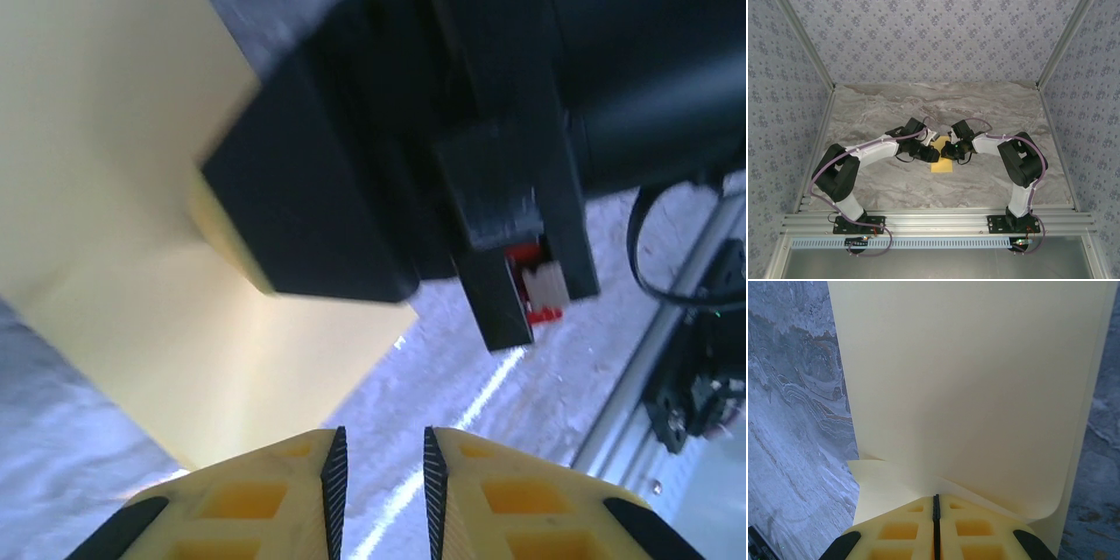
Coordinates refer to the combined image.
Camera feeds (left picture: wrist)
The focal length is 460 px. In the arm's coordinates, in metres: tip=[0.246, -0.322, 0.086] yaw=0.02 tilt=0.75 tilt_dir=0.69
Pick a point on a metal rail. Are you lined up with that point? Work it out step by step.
Metal rail: at (665, 339)
Spot straight below the gripper: (254, 385)
Error right in the image: about 0.315 m
Error up in the image: about -0.011 m (measured in the arm's xy plane; from this camera angle, the point appears above the landing spot)
Image right, in the arm's axes = (cos(yaw), sin(yaw)) = (cos(0.02), sin(0.02)) = (1.000, 0.020)
Image up, in the arm's axes = (-sin(yaw), cos(yaw)) = (-0.020, 1.000)
Move = error right * image right + error up * image up = 0.315 * (1.000, 0.020) + (-0.011) * (-0.020, 1.000) = (0.315, -0.005) m
Target = tip + move = (0.246, -0.322) + (0.315, -0.005) = (0.561, -0.327) m
Distance to move = sqrt(0.315^2 + (-0.005)^2) = 0.315 m
Lined up (within 0.02 m)? 0.315 >= 0.02, so no
